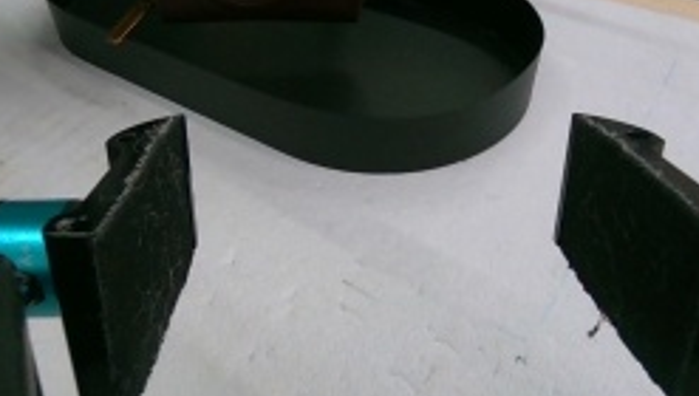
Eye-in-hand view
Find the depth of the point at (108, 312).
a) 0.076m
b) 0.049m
a
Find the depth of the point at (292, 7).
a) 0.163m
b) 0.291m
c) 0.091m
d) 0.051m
b
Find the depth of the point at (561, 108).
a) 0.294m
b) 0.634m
a
